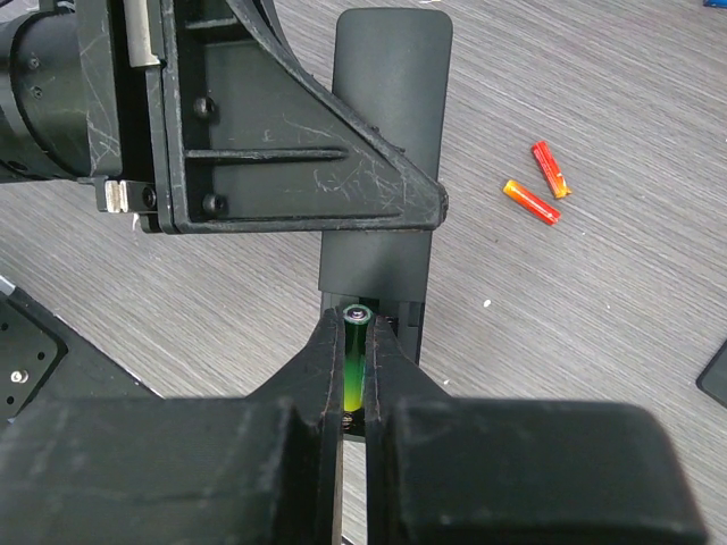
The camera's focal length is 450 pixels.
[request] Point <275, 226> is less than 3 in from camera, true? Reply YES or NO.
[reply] NO
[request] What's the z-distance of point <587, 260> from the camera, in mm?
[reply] 308
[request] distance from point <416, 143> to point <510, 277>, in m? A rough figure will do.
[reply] 0.20
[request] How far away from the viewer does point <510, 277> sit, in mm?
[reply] 313
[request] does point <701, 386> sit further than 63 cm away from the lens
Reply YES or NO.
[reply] NO
